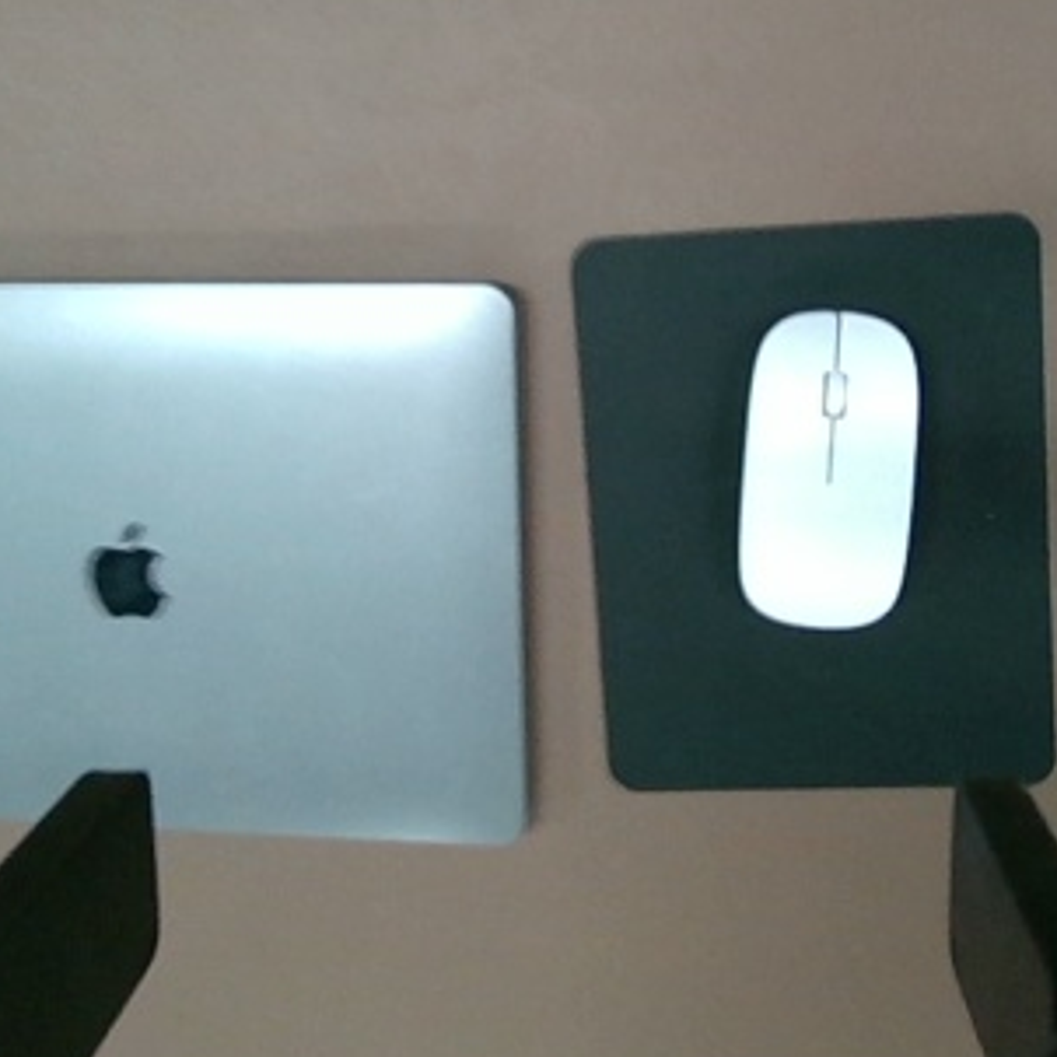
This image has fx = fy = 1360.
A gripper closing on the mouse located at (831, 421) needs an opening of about 6.0 cm.
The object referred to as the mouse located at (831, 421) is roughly 11.3 cm long.
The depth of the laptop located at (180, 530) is 50.7 cm.
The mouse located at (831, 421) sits 46.7 cm from the camera.
